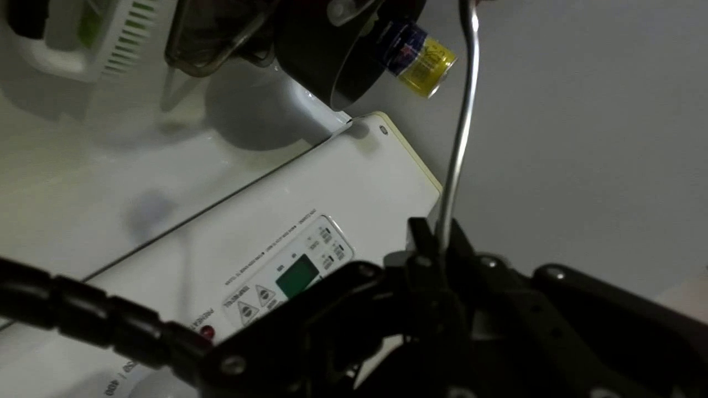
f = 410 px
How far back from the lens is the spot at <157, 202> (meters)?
0.352

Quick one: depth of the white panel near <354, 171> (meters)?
0.463

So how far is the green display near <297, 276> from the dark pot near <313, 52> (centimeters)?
19.6

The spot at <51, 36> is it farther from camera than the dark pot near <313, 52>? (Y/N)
N.

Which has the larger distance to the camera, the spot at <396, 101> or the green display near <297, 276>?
spot at <396, 101>

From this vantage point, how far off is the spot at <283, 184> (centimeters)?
37.6

